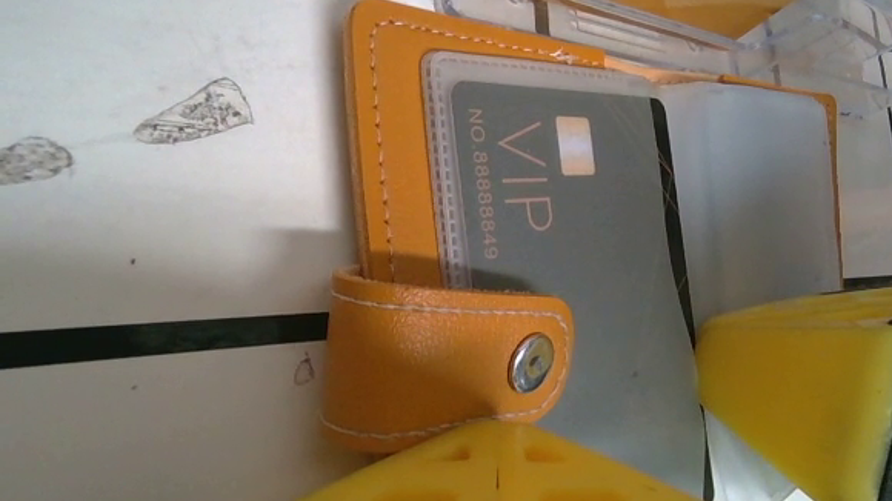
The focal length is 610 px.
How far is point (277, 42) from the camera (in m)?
0.089
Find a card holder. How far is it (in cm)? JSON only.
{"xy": [392, 151], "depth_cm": 9.2}
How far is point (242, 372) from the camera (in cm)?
8.0
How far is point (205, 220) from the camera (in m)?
0.080
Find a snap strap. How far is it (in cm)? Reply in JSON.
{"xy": [439, 374], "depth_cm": 8.2}
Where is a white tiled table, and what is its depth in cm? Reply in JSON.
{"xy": [154, 13], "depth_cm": 7.9}
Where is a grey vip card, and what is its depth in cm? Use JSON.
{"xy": [600, 289], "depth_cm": 11.1}
